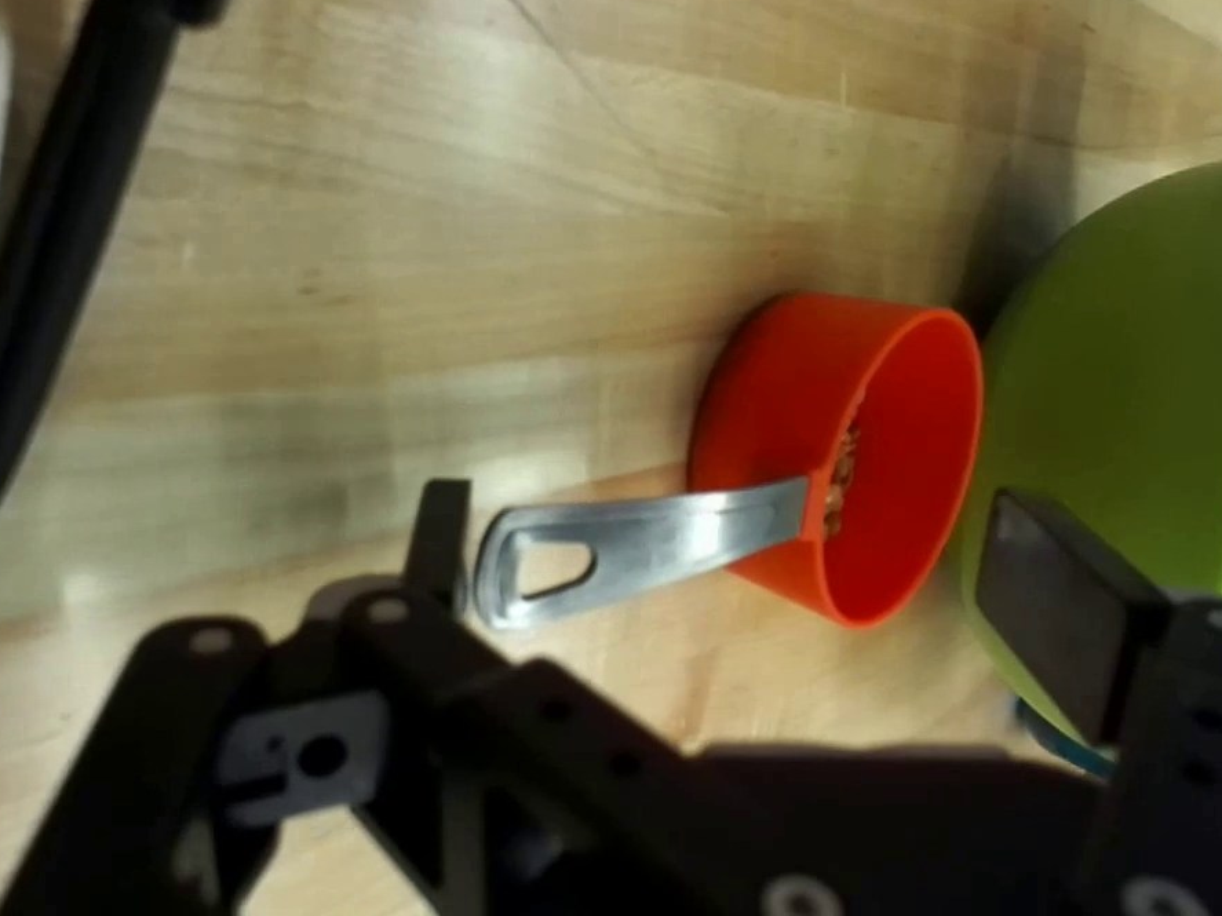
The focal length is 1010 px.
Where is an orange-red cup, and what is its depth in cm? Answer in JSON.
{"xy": [836, 360], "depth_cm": 20.2}
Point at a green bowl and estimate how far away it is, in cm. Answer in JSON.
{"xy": [1197, 294], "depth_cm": 24.3}
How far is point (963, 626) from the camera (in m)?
0.37
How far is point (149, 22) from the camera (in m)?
0.11
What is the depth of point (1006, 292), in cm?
32.5
